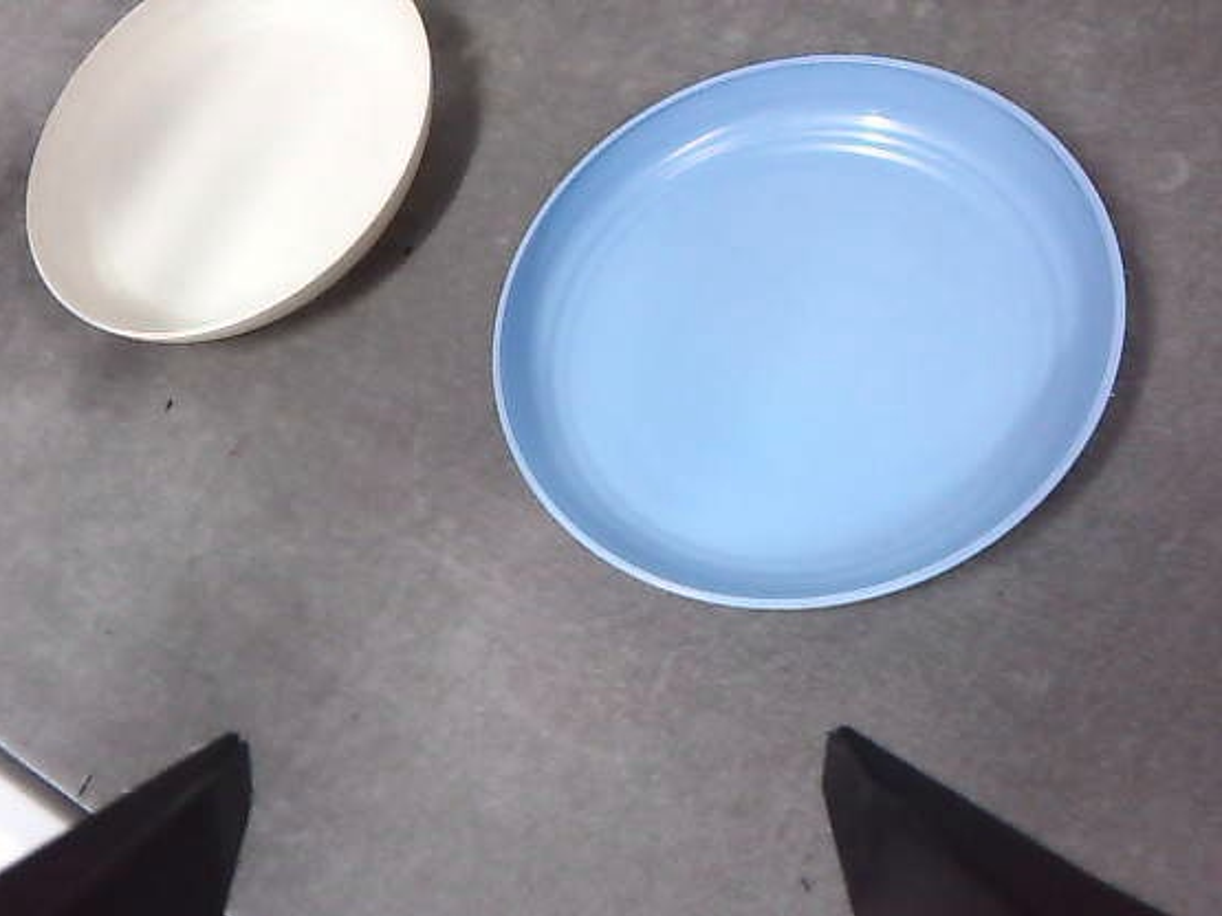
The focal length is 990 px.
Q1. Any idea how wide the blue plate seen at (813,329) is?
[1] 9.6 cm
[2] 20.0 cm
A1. 2

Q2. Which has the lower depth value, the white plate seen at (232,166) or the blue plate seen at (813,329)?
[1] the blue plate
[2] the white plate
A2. 1

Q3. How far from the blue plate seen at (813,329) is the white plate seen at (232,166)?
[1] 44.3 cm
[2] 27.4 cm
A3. 2

